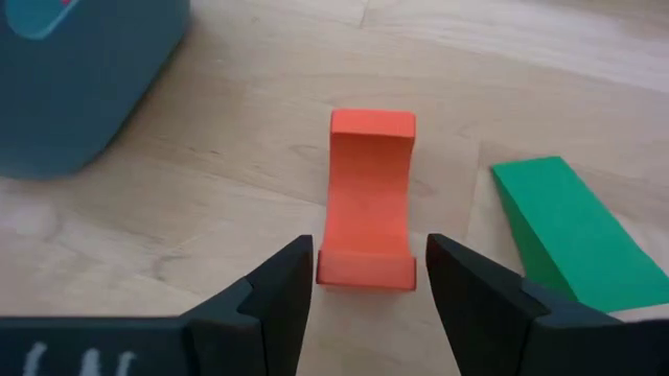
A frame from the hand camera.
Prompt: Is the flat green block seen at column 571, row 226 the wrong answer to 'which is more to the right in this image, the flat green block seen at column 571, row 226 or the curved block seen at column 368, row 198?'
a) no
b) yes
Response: a

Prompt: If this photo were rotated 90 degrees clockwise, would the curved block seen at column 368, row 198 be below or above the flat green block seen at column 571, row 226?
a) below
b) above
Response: b

